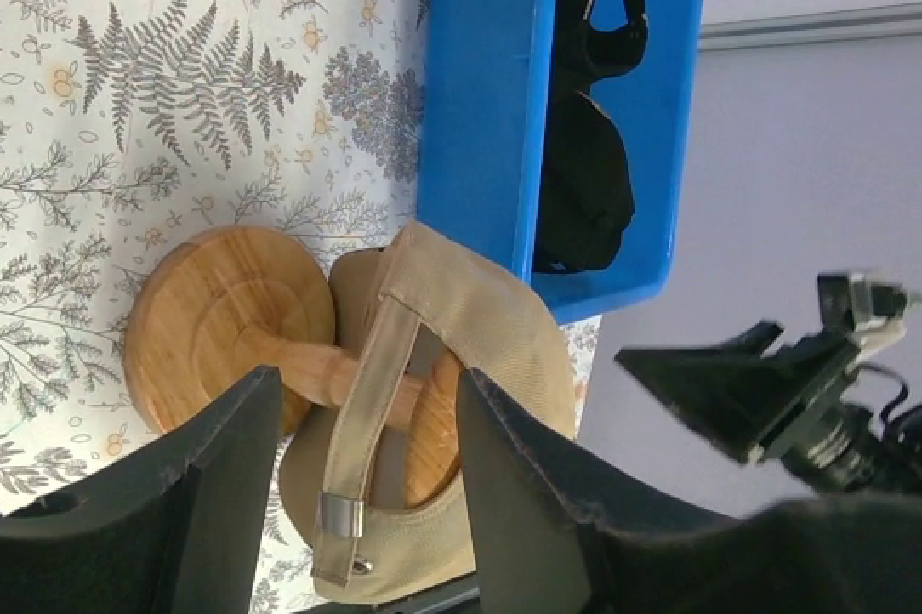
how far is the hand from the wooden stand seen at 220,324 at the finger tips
273mm

